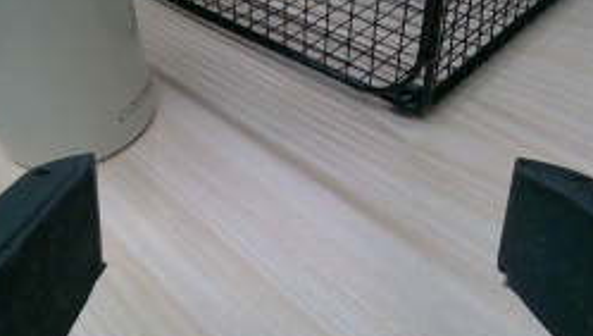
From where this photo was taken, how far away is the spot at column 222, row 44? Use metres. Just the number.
0.294
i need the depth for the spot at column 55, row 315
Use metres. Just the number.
0.077
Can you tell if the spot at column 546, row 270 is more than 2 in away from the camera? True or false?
true
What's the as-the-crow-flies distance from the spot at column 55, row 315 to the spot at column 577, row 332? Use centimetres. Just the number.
8.0
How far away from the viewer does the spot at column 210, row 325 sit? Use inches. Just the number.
6.8
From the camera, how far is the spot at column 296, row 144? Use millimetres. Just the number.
233
